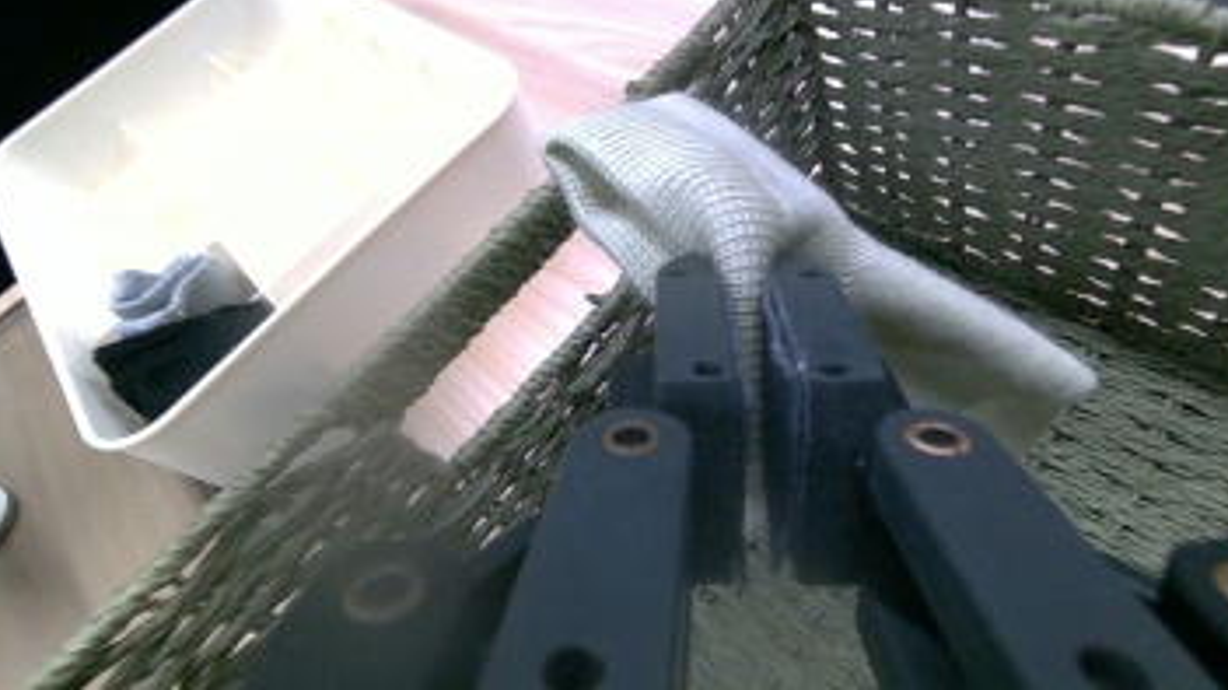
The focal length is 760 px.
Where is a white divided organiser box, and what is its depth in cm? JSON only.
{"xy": [302, 134], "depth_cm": 40.8}
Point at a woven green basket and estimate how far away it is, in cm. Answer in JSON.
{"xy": [1128, 152], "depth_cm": 19.2}
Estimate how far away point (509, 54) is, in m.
0.448
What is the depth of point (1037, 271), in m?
0.249
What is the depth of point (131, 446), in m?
0.242
